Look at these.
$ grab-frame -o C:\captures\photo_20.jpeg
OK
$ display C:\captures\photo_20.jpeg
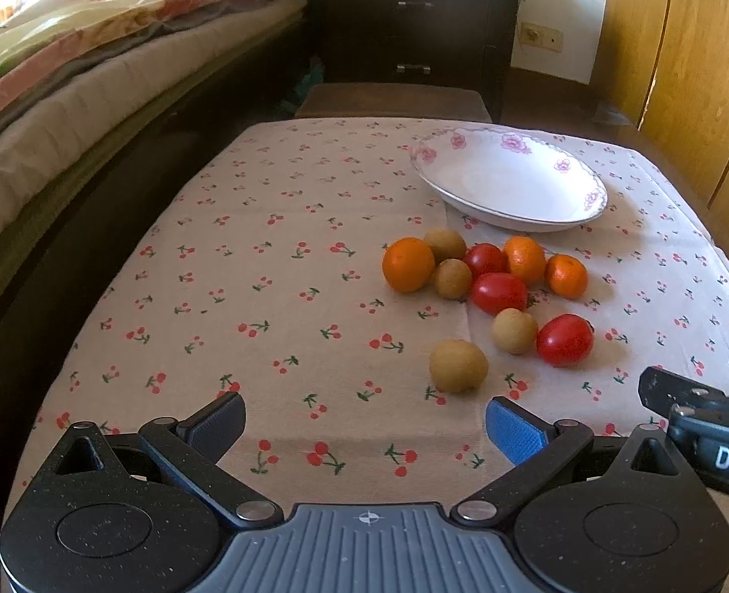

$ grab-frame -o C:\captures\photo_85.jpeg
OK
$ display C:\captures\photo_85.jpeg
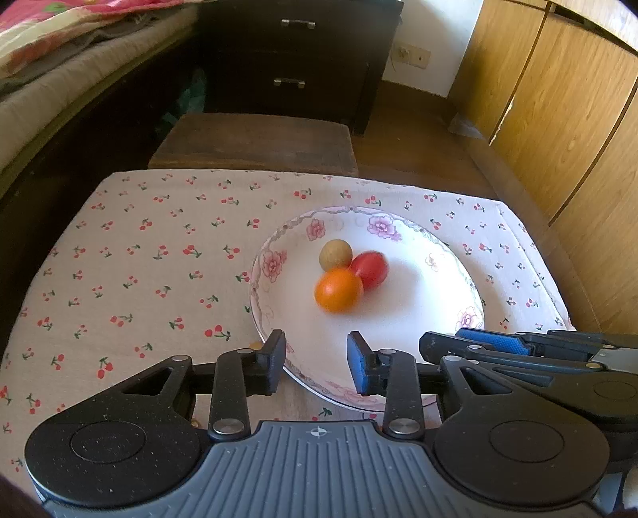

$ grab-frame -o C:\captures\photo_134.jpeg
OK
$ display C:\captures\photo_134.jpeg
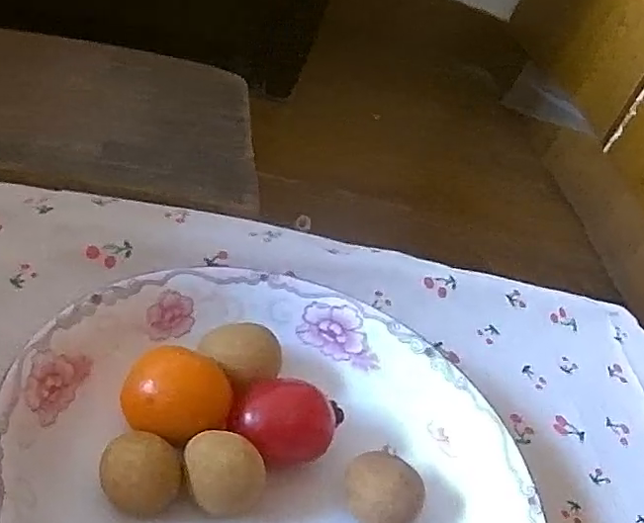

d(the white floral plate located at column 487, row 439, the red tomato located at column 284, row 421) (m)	0.081
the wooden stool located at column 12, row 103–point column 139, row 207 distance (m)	0.107
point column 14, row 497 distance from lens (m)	0.181
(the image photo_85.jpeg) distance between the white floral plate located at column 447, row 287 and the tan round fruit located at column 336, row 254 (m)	0.104
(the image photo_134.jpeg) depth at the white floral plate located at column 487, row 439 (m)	0.265
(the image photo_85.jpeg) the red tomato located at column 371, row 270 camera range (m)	0.229
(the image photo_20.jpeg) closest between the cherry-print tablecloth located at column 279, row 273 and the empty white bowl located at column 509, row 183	cherry-print tablecloth
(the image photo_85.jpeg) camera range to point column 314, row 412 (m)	0.185
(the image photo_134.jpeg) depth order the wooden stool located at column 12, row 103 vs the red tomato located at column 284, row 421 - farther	wooden stool
